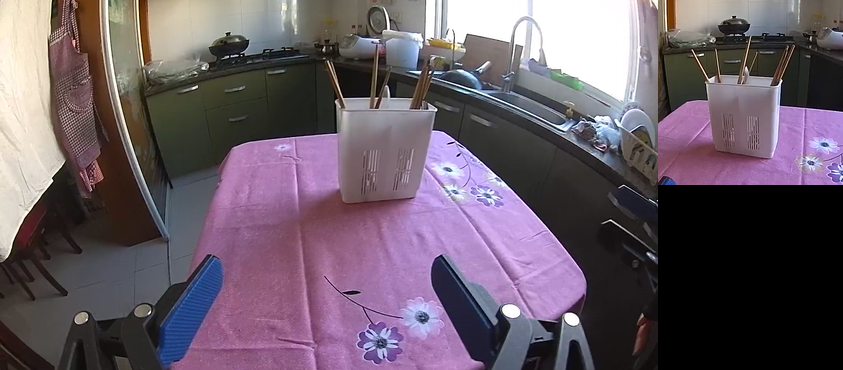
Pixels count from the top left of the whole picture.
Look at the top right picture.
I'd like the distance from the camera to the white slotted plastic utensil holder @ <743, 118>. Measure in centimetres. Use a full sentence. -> The camera is separated from the white slotted plastic utensil holder @ <743, 118> by 40.8 centimetres.
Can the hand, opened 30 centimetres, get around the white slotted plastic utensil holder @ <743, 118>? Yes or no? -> Yes
